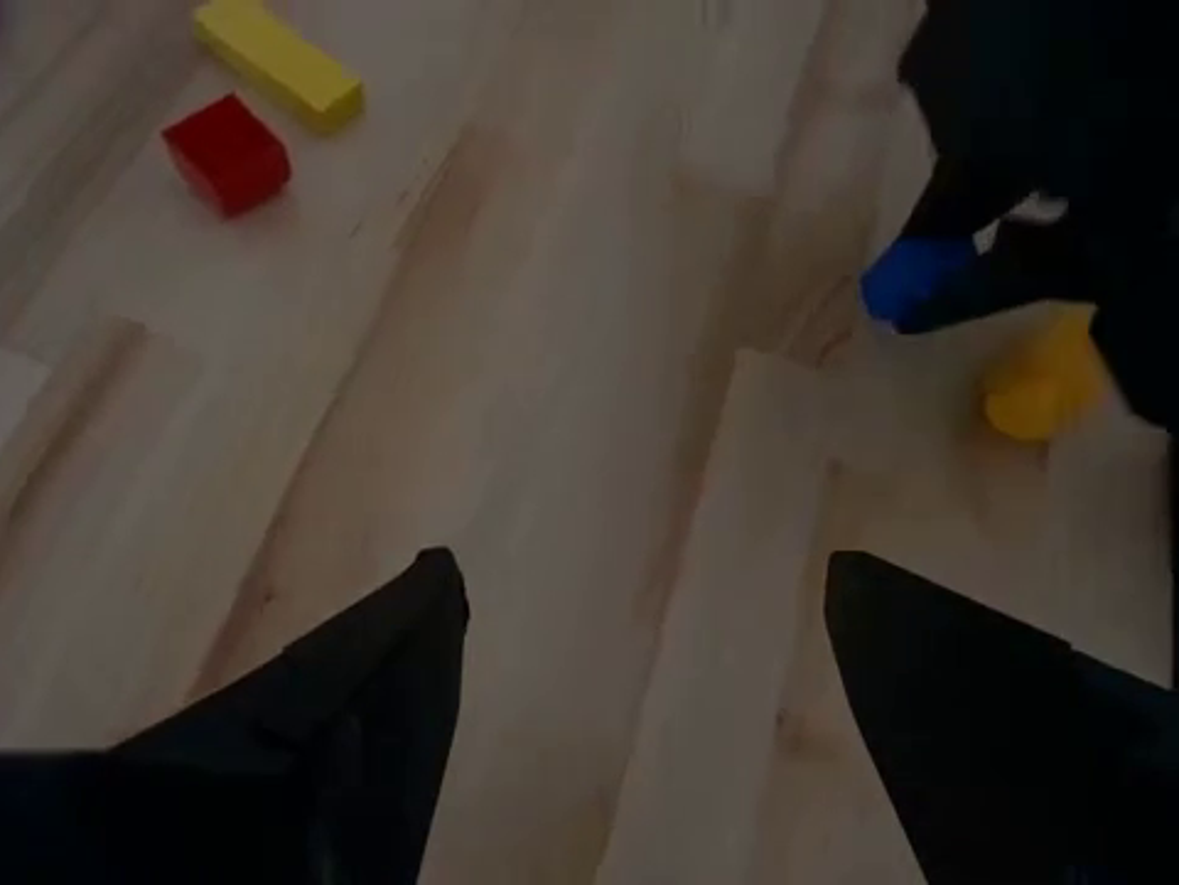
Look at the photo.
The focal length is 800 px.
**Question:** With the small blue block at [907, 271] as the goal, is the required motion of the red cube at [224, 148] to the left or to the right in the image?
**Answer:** right

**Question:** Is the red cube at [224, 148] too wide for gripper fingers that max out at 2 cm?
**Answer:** yes

